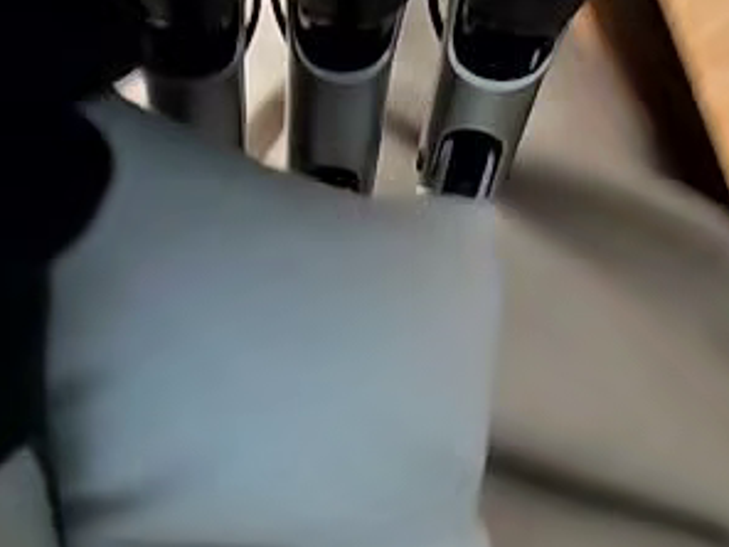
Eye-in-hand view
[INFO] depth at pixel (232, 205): 3.4 inches
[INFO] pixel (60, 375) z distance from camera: 3.1 inches
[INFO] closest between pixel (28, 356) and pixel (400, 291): pixel (28, 356)
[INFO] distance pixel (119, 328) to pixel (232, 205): 0.8 inches
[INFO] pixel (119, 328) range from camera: 3.2 inches
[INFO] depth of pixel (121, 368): 3.2 inches
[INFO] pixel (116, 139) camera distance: 3.4 inches
